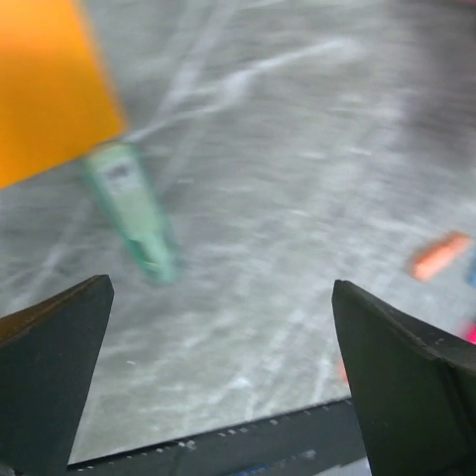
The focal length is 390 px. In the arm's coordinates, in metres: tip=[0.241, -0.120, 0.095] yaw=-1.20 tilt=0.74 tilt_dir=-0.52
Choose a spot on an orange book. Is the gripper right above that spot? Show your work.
Orange book: at (18, 99)
Going straight down, the gripper lands at: (141, 221)
Offset right in the picture ≈ -0.047 m
Offset up in the picture ≈ 0.064 m
Picture right, in the arm's axes = (cos(yaw), sin(yaw)) = (cos(-1.20), sin(-1.20)) = (0.362, -0.932)
Picture up, in the arm's axes = (-sin(yaw), cos(yaw)) = (0.932, 0.362)
Move = offset right × picture right + offset up × picture up = -0.047 × (0.362, -0.932) + 0.064 × (0.932, 0.362) = (0.043, 0.067) m
Goal = tip + move = (0.241, -0.120) + (0.043, 0.067) = (0.284, -0.053) m
Length of the move = √(0.043² + 0.067²) = 0.080 m
Lined up (within 0.02 m)? 0.080 ≥ 0.02, so no
